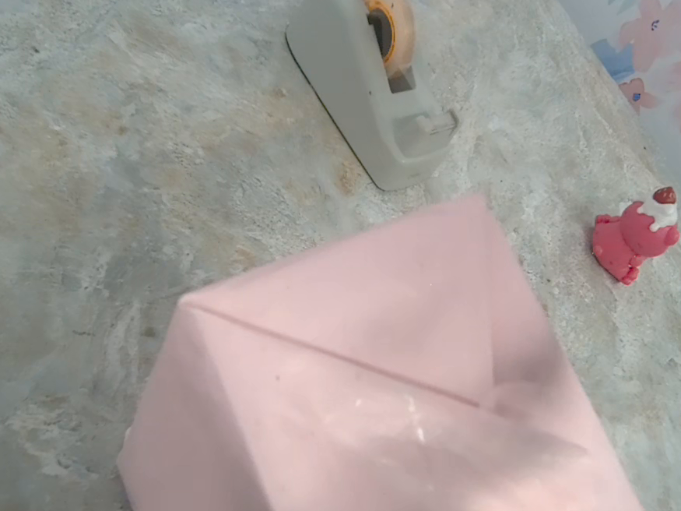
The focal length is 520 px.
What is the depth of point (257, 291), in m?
0.093
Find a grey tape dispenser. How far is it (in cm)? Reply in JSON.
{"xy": [373, 76], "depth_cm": 28.8}
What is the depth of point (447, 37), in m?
0.414
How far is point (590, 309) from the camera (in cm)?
35.7
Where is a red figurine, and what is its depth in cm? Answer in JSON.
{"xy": [635, 240], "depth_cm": 36.0}
